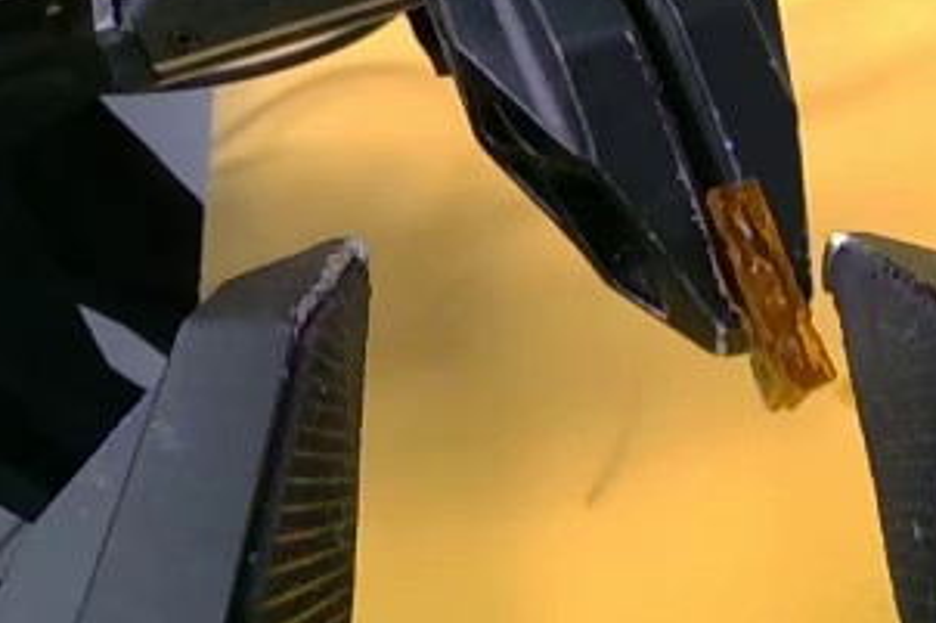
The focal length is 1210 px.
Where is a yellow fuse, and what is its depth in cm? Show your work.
Location: (785, 348)
Endpoints: (720, 186), (805, 399)
Size in the image = √((805 - 720)² + (399 - 186)²) = 229 px
True size ≈ 2.0 cm
Depth = focal length × true size / size in the image = 1210 × 2.0 / 229 = 10.6 cm
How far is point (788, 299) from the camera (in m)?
0.102
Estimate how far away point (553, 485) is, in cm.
29.0
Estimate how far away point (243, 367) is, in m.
0.072
